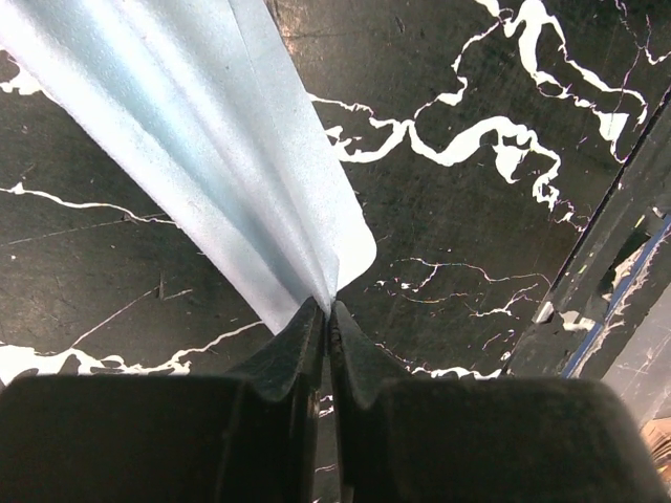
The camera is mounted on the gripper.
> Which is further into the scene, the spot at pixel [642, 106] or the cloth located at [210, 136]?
the spot at pixel [642, 106]
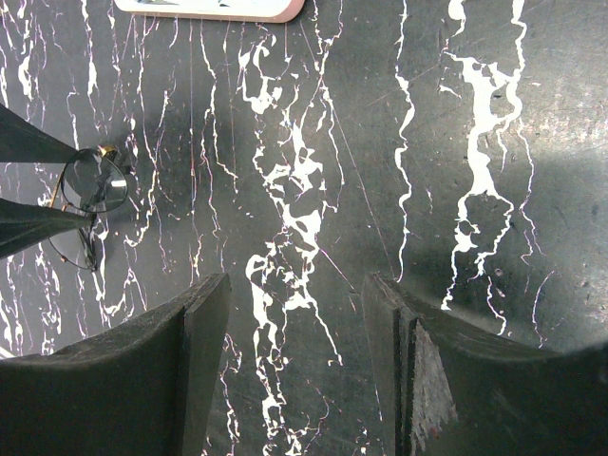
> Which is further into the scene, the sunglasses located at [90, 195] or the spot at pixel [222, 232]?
the sunglasses located at [90, 195]
